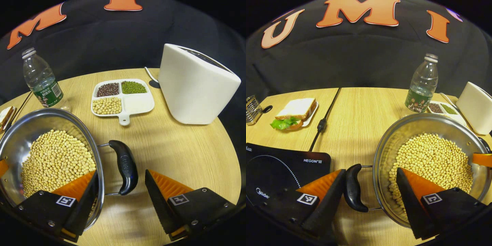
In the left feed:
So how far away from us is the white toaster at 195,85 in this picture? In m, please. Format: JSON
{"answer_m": 0.134}
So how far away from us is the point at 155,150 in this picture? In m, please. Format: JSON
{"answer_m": 0.180}
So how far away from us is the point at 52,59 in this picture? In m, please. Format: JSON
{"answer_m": 0.313}
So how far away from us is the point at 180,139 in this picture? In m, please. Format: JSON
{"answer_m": 0.191}
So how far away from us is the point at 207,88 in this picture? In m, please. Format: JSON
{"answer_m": 0.125}
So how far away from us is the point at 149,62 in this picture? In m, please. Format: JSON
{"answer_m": 0.409}
